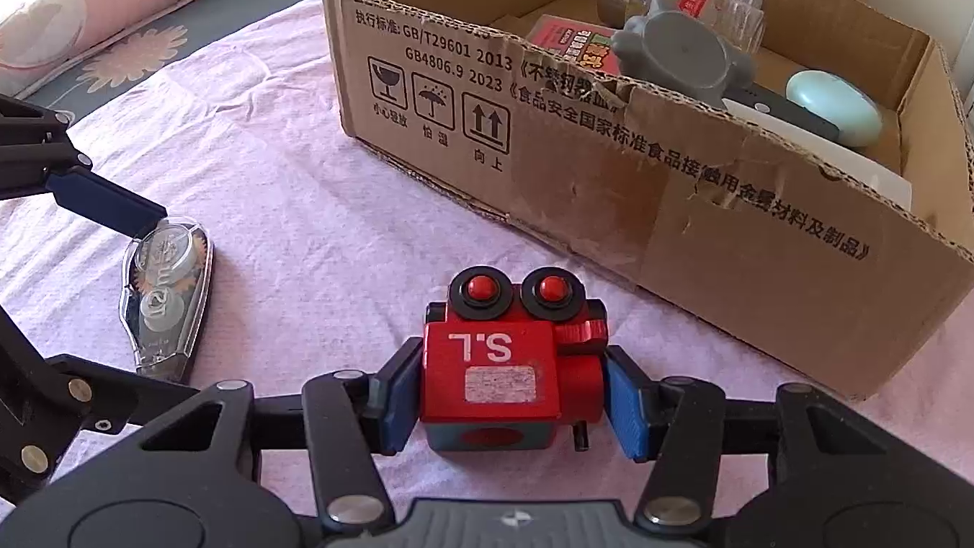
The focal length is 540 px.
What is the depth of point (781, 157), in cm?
12.6
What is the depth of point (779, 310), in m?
0.15
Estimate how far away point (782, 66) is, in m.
0.31
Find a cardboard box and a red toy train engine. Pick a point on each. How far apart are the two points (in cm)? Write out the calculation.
Cardboard box: at (691, 202), depth: about 15.1 cm
Red toy train engine: at (511, 358), depth: about 12.6 cm
Offset across the image: about 6.5 cm
Depth offset = 15.1 - 12.6 = 2.5 cm
Distance = sqrt(offset across the image^2 + depth offset^2) = sqrt(6.5^2 + 2.5^2) = 7.0 cm
